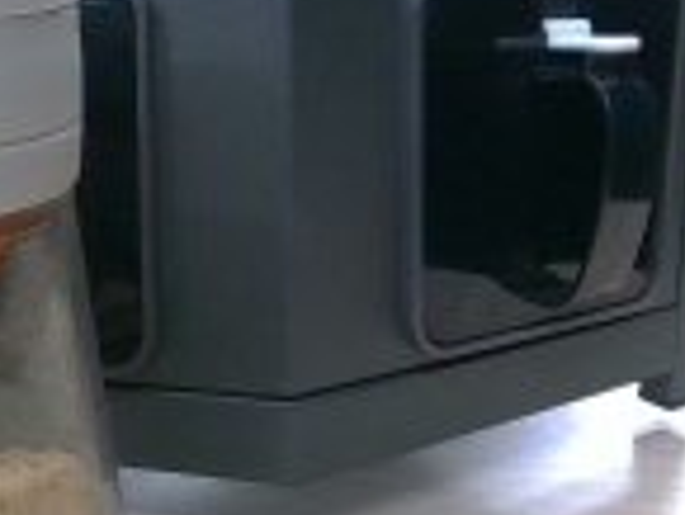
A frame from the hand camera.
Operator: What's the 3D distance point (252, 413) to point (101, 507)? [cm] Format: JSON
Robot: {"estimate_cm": 6.0}
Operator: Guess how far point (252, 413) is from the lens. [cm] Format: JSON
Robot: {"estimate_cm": 22.2}
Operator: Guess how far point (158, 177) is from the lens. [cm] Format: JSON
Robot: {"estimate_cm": 21.4}
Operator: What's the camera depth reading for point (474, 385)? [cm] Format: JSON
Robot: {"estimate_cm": 25.0}
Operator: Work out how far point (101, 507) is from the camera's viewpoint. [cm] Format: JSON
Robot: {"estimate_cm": 16.5}
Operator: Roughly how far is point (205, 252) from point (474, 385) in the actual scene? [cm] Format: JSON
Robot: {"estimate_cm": 7.6}
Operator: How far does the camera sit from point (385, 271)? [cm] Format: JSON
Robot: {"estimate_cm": 22.7}
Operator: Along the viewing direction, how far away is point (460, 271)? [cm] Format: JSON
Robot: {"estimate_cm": 23.7}
